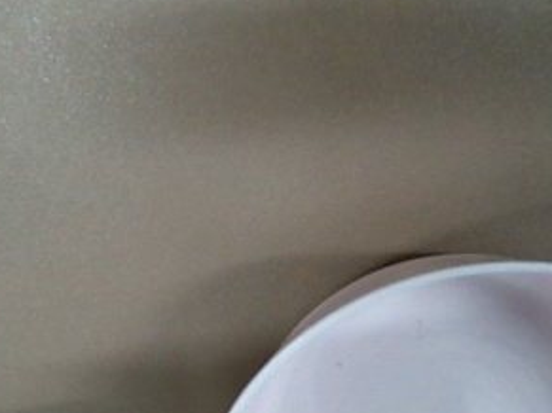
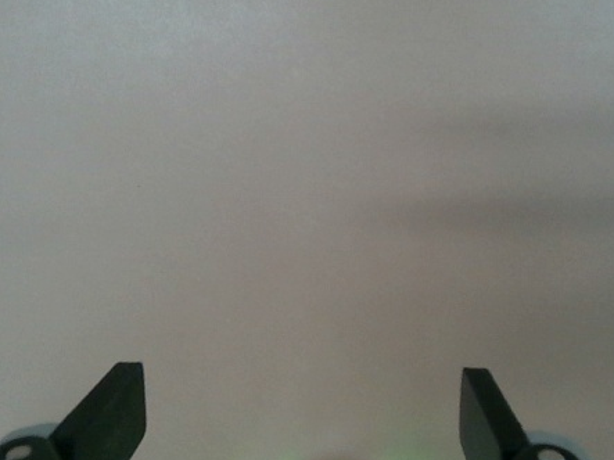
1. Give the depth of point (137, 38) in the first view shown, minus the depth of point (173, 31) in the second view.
-409 millimeters
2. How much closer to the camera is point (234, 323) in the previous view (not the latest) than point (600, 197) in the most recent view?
418 millimeters
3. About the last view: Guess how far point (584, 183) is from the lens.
596 millimeters
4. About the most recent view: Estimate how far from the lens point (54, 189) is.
639 millimeters
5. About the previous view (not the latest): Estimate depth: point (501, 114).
172 millimeters
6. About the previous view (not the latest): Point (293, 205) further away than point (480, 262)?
yes
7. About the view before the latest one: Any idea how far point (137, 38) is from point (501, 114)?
85 millimeters
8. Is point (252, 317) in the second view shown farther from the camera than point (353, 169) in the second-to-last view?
yes
